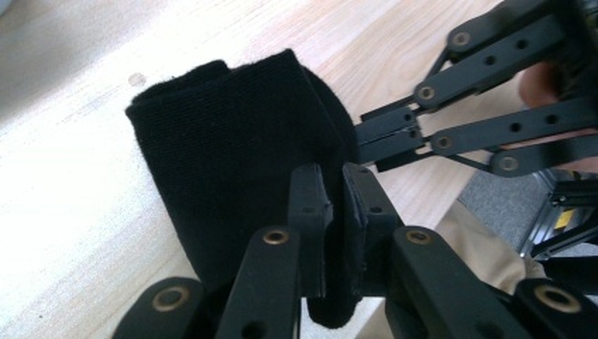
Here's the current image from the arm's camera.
How far does the spot at (492, 223) sit from the spot at (127, 211)? Give it in centimetres. Tell me briefly. Answer: roughly 117.8 centimeters
How far do you reckon the spot at (182, 174) is from the spot at (526, 247)? Give it in centimetres. Tell me briefly. Answer: Looks like 131.9 centimeters.
Say how far the spot at (318, 134) is from the spot at (322, 199). Give it in centimetres. Tell me briefly. Answer: Somewhere around 2.9 centimeters.
Which is closer to where the photo was taken from, the spot at (492, 223) or the spot at (322, 199)? Tell me briefly. Answer: I'd say the spot at (322, 199).
